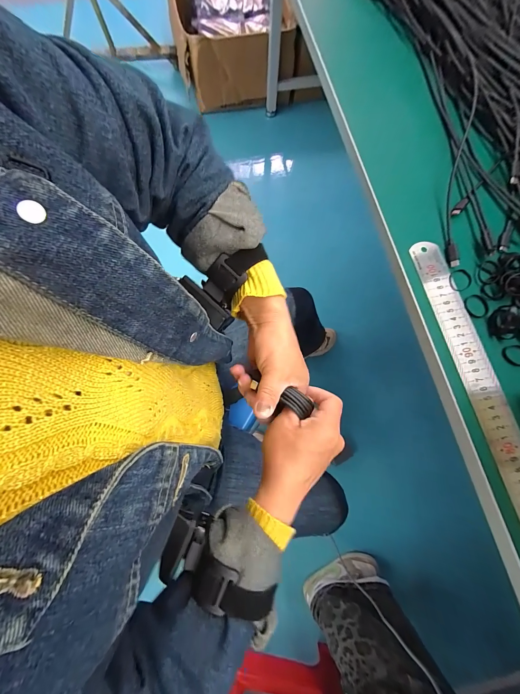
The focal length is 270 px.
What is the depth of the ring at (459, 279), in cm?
31.5
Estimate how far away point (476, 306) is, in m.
0.306
